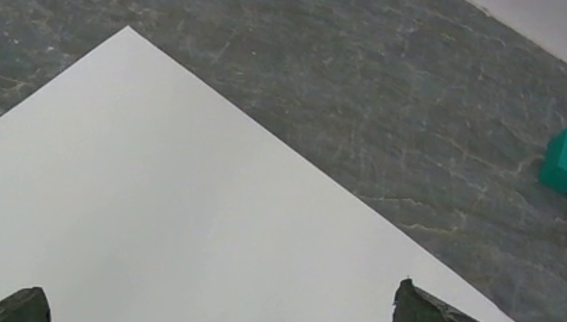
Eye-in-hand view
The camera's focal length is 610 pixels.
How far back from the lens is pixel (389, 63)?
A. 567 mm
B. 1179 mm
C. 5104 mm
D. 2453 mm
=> A
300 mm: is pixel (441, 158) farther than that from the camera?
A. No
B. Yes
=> B
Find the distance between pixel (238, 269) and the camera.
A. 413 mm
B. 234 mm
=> A
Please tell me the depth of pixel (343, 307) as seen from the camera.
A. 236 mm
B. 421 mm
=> B
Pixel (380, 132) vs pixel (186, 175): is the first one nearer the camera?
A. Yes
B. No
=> B
